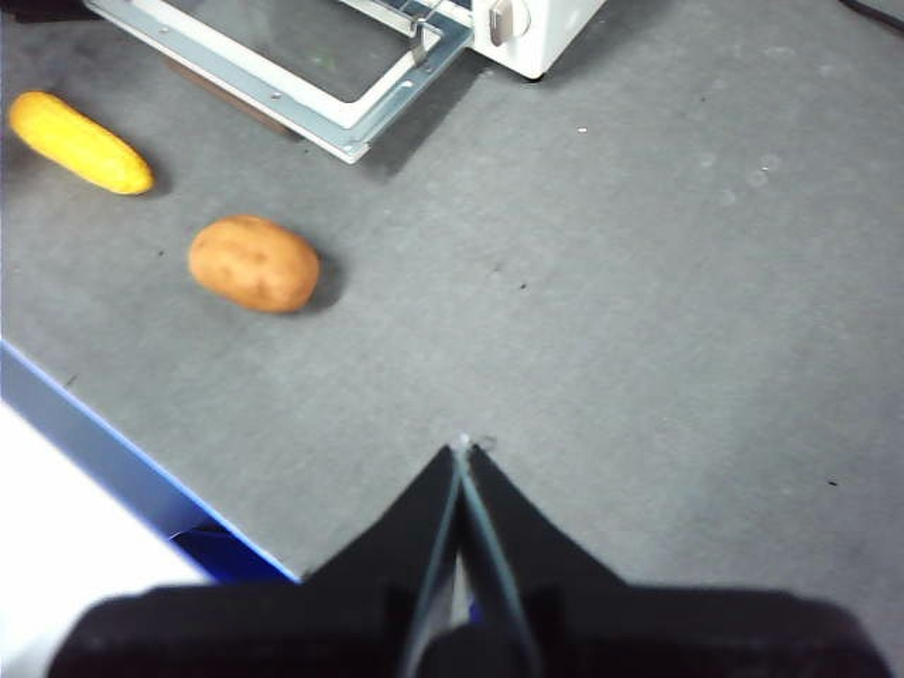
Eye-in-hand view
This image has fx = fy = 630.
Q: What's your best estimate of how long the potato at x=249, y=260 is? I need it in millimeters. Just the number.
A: 85
